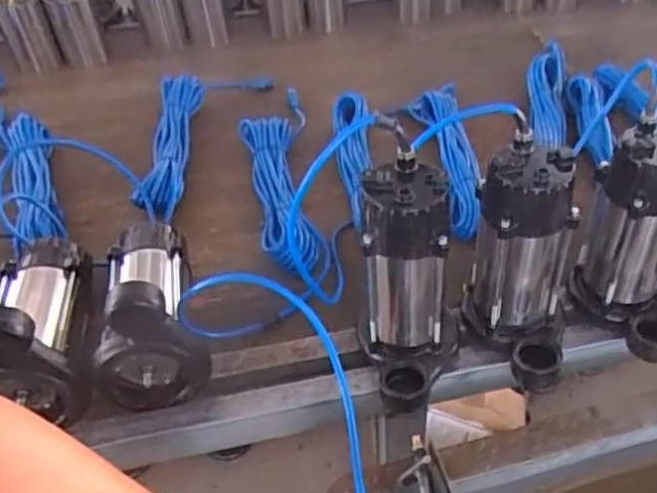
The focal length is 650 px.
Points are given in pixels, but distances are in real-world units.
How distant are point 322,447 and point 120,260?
3.013 feet

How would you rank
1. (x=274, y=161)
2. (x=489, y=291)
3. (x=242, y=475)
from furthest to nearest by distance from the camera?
1. (x=242, y=475)
2. (x=274, y=161)
3. (x=489, y=291)

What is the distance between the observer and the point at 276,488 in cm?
158.0

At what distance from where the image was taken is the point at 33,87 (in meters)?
1.288

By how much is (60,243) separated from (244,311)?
24.0 cm

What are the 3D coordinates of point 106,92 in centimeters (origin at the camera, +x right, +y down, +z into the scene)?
(-39.8, -27.5, 125.6)

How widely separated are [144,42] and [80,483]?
47.93 inches

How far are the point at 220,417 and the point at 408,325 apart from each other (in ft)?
0.762

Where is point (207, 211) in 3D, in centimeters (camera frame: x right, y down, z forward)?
(-18.3, -5.1, 103.0)

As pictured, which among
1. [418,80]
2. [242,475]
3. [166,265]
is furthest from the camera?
[242,475]

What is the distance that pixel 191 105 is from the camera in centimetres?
118.0

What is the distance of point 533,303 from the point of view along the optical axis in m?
0.749

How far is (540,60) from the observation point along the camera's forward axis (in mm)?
1163

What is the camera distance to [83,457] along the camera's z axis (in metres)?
0.405

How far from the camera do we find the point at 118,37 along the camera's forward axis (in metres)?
1.454

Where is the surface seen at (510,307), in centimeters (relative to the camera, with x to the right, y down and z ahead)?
(21.4, 7.2, 73.9)

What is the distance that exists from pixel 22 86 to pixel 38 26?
0.383ft

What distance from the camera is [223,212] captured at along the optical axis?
101.1 centimetres

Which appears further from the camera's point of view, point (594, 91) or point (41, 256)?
point (594, 91)

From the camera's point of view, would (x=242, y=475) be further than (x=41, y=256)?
Yes

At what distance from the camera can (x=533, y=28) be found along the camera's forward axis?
4.405ft

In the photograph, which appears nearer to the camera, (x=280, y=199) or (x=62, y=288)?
(x=62, y=288)

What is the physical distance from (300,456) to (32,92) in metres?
0.970
